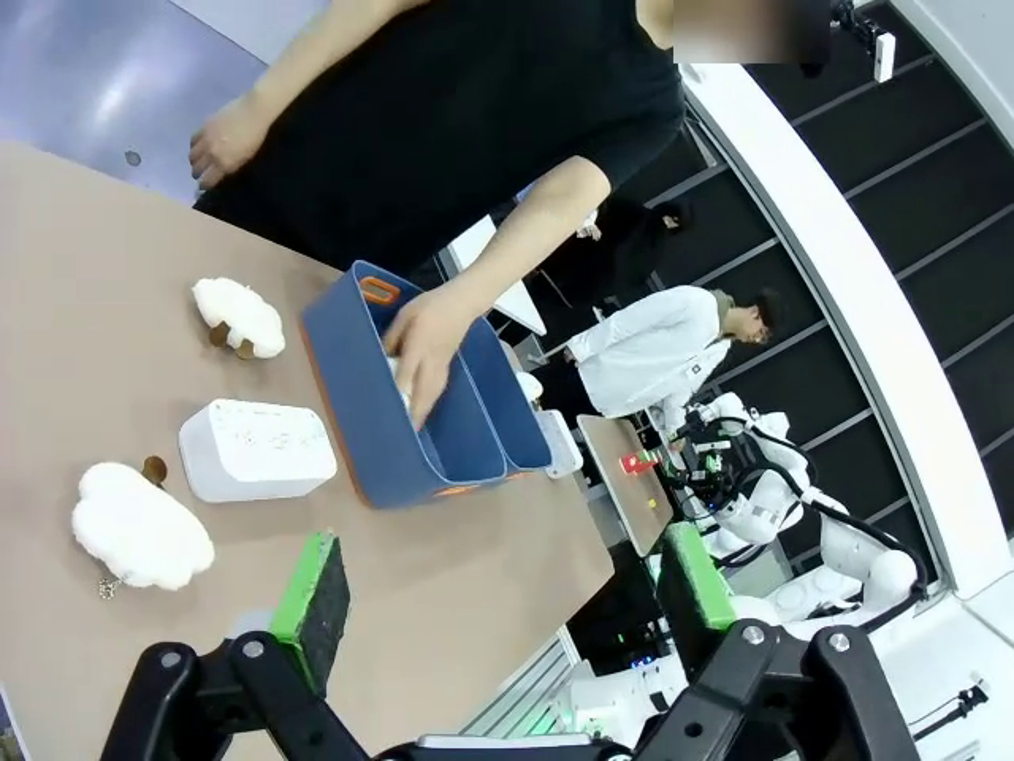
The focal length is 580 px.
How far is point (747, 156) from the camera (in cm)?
391.3
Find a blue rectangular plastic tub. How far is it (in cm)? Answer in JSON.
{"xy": [403, 466], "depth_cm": 55.6}
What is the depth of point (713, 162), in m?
4.08
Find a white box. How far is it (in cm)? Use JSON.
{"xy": [247, 451], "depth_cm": 40.7}
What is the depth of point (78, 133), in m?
1.32
